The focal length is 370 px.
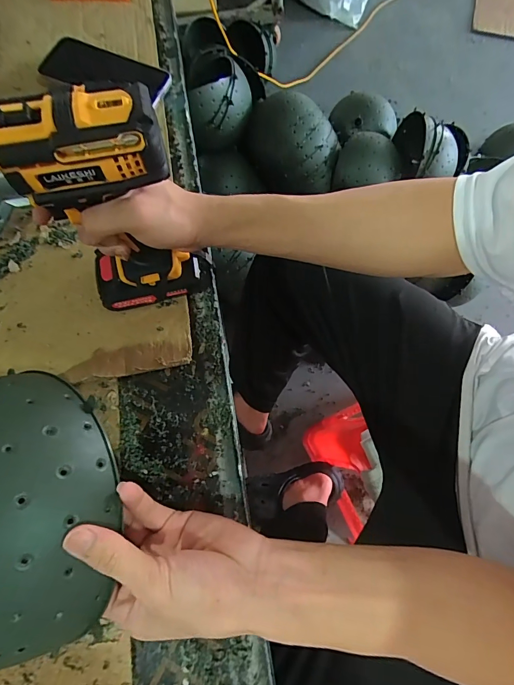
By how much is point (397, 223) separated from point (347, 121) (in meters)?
0.930

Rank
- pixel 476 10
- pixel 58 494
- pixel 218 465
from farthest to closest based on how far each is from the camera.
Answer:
pixel 476 10
pixel 218 465
pixel 58 494

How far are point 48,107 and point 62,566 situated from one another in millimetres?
281

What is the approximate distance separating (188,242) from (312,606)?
0.291m

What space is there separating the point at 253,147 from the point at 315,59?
1221 mm

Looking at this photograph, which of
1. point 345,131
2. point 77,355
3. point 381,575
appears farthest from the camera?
point 345,131

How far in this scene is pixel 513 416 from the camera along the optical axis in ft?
1.215

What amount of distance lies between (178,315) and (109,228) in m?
0.140

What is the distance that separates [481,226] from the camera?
11.12 inches

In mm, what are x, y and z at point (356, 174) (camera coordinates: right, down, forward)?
(251, -422, 915)

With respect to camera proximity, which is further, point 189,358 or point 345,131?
point 345,131

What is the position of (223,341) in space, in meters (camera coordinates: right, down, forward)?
(-0.035, -0.001, 0.404)

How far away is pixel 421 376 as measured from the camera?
474 mm

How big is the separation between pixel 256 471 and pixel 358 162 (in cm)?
87.2

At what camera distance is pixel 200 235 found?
1.080 ft

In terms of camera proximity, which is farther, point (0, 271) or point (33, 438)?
point (0, 271)

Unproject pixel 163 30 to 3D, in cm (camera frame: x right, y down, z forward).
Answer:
(-14.4, -48.8, 58.9)

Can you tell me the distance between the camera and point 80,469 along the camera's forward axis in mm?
246

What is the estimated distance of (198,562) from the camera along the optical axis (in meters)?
0.233

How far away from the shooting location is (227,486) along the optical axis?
360mm

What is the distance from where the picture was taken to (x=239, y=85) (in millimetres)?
922

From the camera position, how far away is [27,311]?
0.430 metres

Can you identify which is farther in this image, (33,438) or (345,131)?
(345,131)
